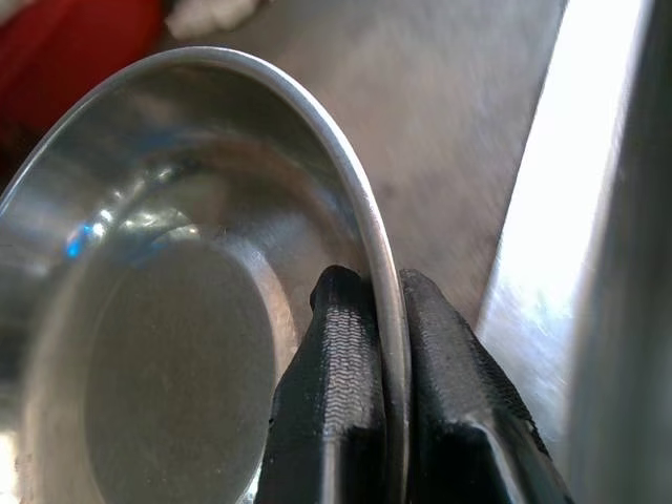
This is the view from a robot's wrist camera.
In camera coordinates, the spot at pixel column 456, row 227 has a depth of 147 mm.
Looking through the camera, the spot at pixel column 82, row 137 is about 157 mm away.
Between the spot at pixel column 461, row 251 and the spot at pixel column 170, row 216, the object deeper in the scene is the spot at pixel column 170, row 216.
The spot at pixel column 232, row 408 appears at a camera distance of 127 mm.
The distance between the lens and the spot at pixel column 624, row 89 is 139 mm.
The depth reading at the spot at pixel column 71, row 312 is 174 mm.
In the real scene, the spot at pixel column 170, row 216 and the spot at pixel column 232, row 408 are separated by 80 mm, point to point.
